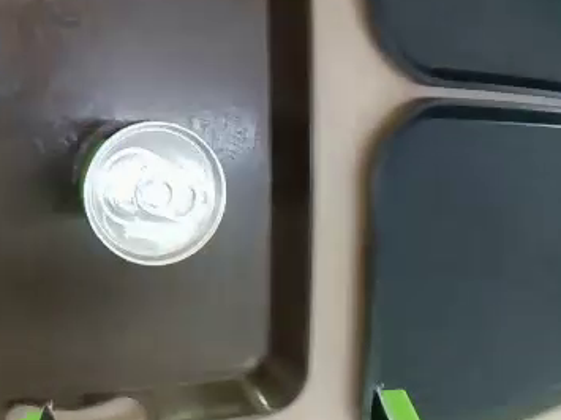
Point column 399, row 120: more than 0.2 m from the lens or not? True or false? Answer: True
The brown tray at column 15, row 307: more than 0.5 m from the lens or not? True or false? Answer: False
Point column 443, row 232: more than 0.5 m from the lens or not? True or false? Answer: False
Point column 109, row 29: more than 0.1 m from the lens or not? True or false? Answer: True
